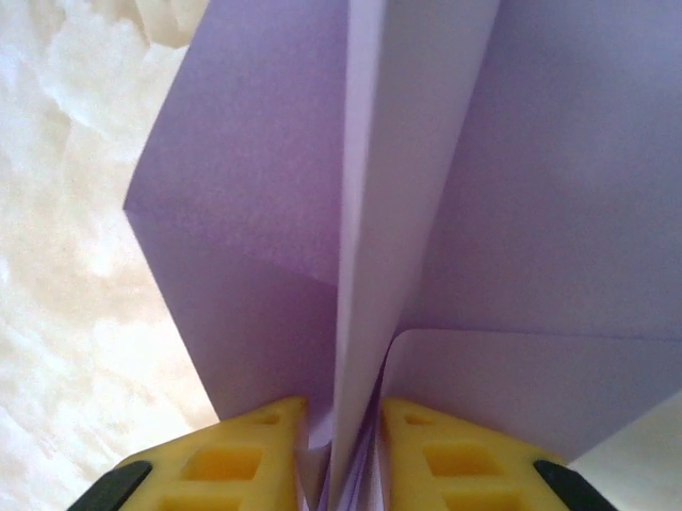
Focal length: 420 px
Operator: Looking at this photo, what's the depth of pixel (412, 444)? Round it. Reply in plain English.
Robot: From the viewpoint of this photo, pixel (412, 444) is 7 cm away.
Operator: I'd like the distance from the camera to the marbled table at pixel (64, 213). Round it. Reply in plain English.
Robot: Along the camera's viewing axis, the marbled table at pixel (64, 213) is 12 cm out.
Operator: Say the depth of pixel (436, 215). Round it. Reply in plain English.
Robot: Pixel (436, 215) sits 9 cm from the camera.
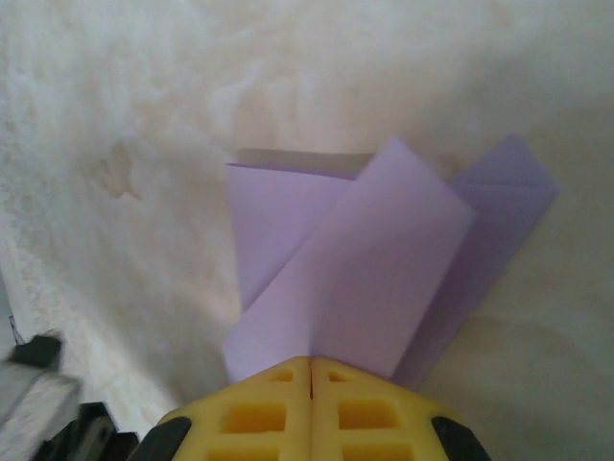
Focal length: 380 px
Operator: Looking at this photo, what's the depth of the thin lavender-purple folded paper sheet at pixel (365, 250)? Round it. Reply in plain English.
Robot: From the viewpoint of this photo, the thin lavender-purple folded paper sheet at pixel (365, 250) is 8 cm away.
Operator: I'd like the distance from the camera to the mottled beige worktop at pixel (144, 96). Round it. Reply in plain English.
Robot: Along the camera's viewing axis, the mottled beige worktop at pixel (144, 96) is 15 cm out.
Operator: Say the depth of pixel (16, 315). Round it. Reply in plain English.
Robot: Pixel (16, 315) sits 56 cm from the camera.
